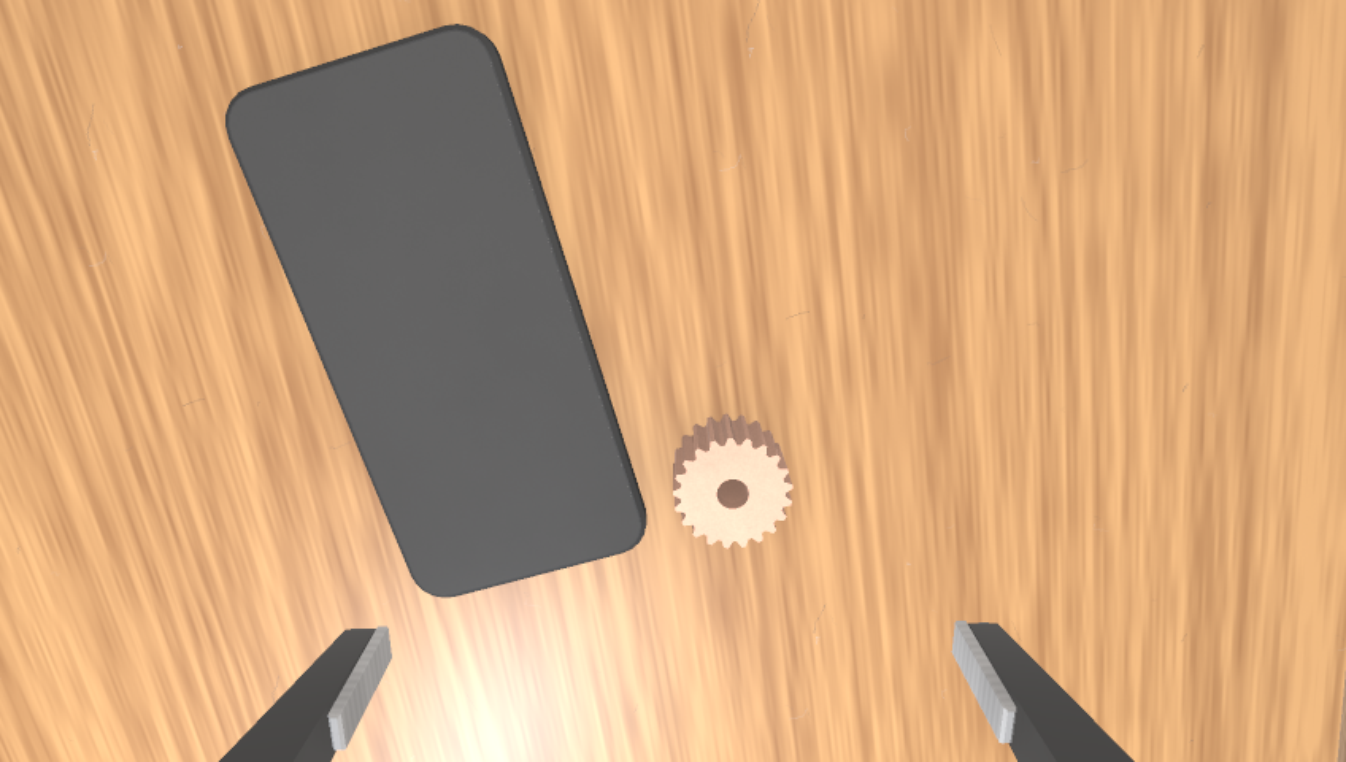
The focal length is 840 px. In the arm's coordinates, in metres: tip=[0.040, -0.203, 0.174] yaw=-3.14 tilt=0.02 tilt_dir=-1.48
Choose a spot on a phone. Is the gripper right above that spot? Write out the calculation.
Phone: pixel (442, 307)
Spot straight below the gripper: (670, 375)
Offset right in the picture ≈ -0.065 m
Offset up in the picture ≈ 0.023 m
Picture right, in the arm's axes = (cos(yaw), sin(yaw)) = (cos(-3.14), sin(-3.14)) = (-1.000, -0.002)
Picture up, in the arm's axes = (-sin(yaw), cos(yaw)) = (0.002, -1.000)
Move = offset right × picture right + offset up × picture up = -0.065 × (-1.000, -0.002) + 0.023 × (0.002, -1.000) = (0.065, -0.023) m
New position = tip + move = (0.040, -0.203) + (0.065, -0.023) = (0.105, -0.226) m
Length of the move = √(0.065² + (-0.023)²) = 0.069 m
Lined up (within 0.02 m)? 0.069 ≥ 0.02, so no
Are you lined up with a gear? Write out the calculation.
Gear: pixel (734, 499)
Spot straight below the gripper: (670, 375)
Offset right in the picture ≈ 0.018 m
Offset up in the picture ≈ -0.034 m
Picture right, in the arm's axes = (cos(yaw), sin(yaw)) = (cos(-3.14), sin(-3.14)) = (-1.000, -0.002)
Picture up, in the arm's axes = (-sin(yaw), cos(yaw)) = (0.002, -1.000)
Move = offset right × picture right + offset up × picture up = 0.018 × (-1.000, -0.002) + (-0.034) × (0.002, -1.000) = (-0.018, 0.034) m
New position = tip + move = (0.040, -0.203) + (-0.018, 0.034) = (0.022, -0.169) m
Length of the move = √((-0.018)² + 0.034²) = 0.038 m
Lined up (within 0.02 m)? 0.038 ≥ 0.02, so no
